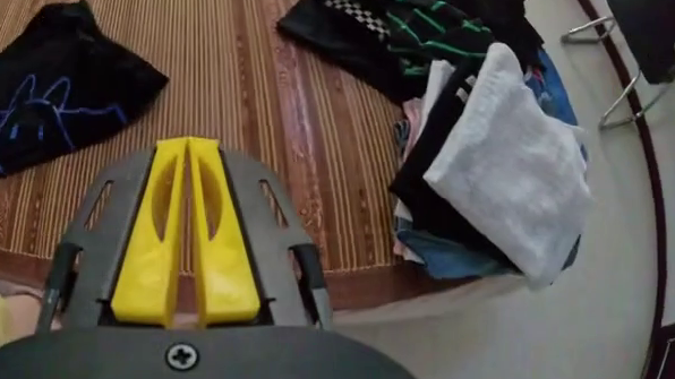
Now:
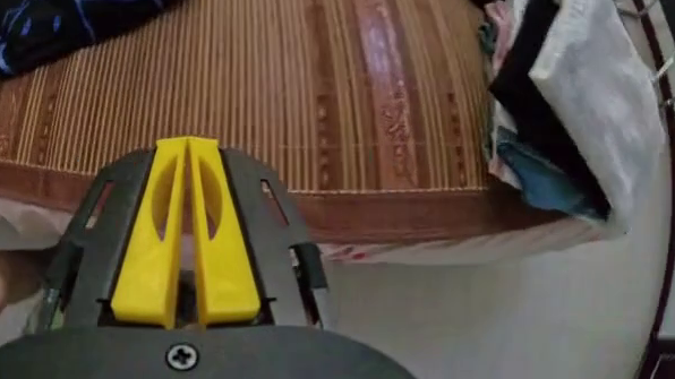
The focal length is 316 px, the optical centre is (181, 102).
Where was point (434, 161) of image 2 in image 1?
[343, 247]
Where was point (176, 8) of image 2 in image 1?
[138, 122]
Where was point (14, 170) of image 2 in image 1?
[9, 257]
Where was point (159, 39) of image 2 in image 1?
[124, 150]
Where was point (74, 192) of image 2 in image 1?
hidden
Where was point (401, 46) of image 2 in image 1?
[318, 156]
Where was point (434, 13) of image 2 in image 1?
[353, 119]
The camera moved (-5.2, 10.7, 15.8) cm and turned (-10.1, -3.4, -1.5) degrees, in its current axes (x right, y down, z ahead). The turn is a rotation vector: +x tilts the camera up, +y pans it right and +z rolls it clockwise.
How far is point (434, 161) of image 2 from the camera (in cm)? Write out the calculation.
Same point in image 1: (343, 247)
Lens distortion: too large to triangulate
Estimated depth: about 41.1 cm
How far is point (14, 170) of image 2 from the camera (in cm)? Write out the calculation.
Same point in image 1: (9, 257)
Lens distortion: too large to triangulate
Estimated depth: about 62.7 cm
